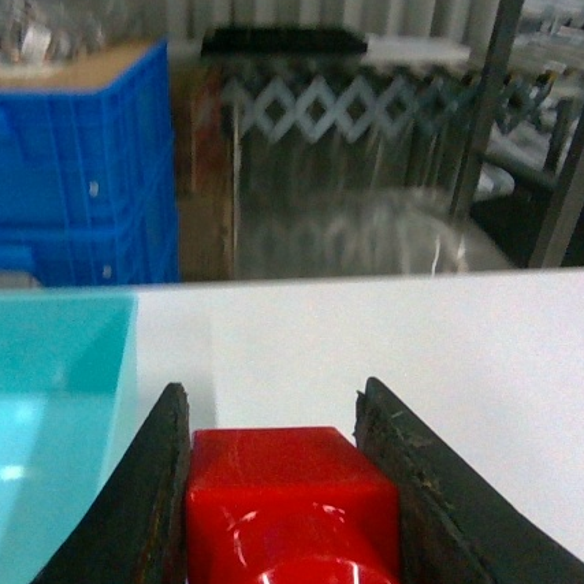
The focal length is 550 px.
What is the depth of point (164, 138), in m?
0.89
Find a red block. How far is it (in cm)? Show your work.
Position in the image: (287, 510)
Endpoints: (186, 513), (398, 513)
Size in pixels = 398 − 186 = 212 px
Actual size ≈ 3.0 cm
Distance = focal length × actual size / size in pixels = 550 × 3.0 / 212 = 7.8 cm
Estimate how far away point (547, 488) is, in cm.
40.4
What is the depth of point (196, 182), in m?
1.06
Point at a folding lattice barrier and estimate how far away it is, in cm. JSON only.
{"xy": [349, 123], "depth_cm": 149.6}
